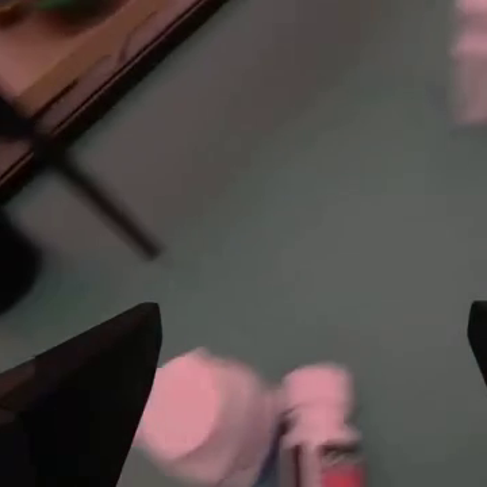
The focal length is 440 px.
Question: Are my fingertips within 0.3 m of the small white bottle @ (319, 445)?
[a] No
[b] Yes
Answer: b

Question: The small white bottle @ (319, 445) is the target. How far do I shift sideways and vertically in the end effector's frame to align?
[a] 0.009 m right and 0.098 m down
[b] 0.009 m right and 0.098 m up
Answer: a

